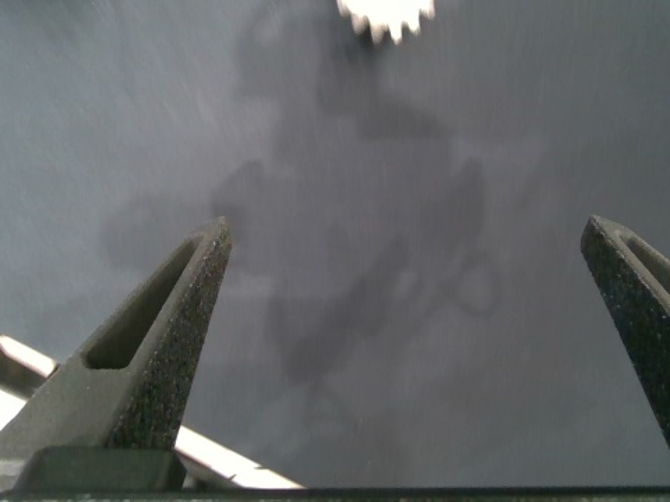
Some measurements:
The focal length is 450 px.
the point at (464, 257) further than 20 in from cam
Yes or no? No.
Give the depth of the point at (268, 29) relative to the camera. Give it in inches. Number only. 7.6
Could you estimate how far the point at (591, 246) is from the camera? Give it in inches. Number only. 4.6
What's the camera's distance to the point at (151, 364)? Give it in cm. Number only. 8.0
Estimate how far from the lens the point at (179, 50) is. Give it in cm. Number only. 19.7
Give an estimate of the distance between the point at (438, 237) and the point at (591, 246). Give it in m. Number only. 0.118
